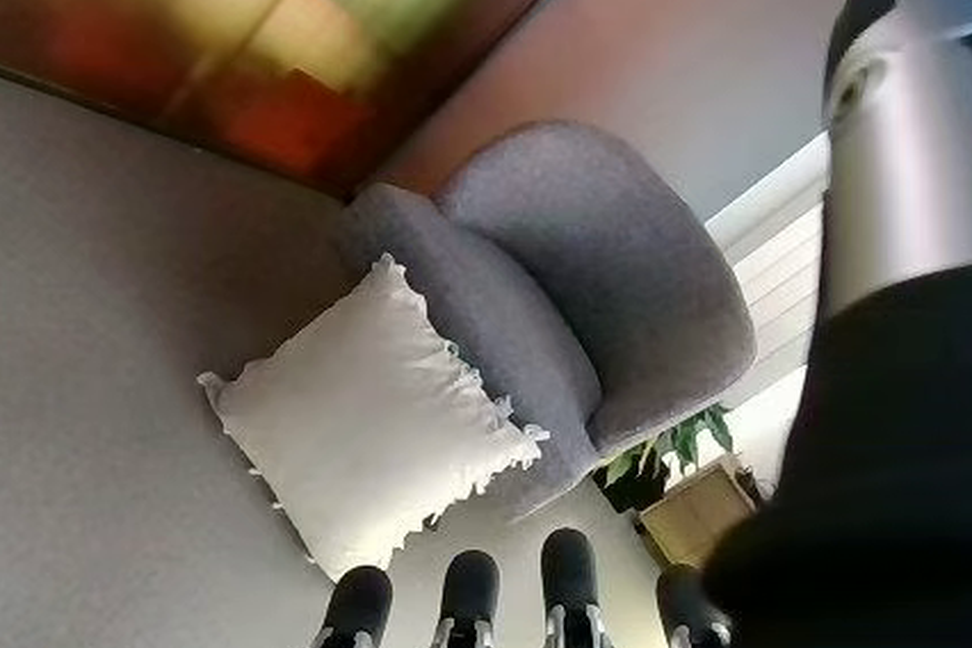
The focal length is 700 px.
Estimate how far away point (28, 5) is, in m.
1.177
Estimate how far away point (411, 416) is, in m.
1.095
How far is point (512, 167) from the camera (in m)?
1.461
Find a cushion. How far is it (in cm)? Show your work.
Location: (363, 423)
Edges: (310, 324), (440, 511)
Apparent size = √((440 - 310)² + (511 - 324)²) = 228 px
True size ≈ 37.4 cm
Depth = focal length × true size / apparent size = 700 × 37.4 / 228 = 114.8 cm
